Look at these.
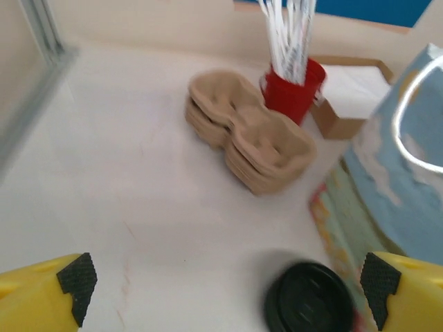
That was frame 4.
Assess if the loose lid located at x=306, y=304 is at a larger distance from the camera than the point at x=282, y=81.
nope
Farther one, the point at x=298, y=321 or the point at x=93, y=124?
point at x=93, y=124
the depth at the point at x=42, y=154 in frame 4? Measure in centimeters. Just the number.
41.2
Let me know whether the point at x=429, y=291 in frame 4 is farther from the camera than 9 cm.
nope
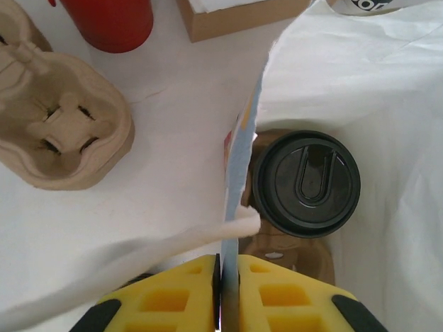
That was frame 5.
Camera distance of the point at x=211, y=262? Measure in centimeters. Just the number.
8.3
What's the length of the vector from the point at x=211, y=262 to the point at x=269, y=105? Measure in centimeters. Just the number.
14.5
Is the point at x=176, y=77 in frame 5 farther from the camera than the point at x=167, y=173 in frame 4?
nope
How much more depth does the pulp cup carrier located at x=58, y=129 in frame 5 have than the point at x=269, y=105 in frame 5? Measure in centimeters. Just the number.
6.3
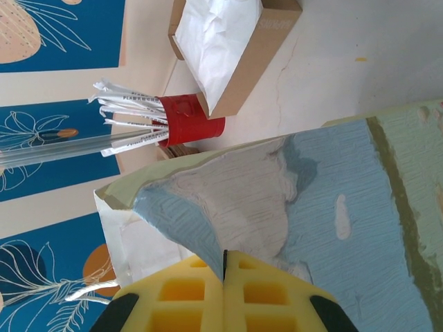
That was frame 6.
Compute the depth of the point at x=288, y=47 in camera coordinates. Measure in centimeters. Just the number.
34.8
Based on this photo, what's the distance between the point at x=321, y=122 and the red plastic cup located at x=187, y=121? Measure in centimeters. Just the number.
23.6
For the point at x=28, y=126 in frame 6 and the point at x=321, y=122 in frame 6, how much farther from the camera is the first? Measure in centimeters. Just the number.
40.6
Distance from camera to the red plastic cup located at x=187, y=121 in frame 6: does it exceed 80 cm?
nope
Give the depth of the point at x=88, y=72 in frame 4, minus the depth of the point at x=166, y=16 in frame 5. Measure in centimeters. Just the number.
20.2
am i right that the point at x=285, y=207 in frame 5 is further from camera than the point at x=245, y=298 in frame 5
yep
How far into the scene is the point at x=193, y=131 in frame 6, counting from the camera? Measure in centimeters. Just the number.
49.8
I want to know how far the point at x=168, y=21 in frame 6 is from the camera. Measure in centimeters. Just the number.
56.1
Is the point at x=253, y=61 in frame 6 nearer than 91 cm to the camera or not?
yep
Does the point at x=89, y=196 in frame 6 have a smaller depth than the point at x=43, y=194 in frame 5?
nope
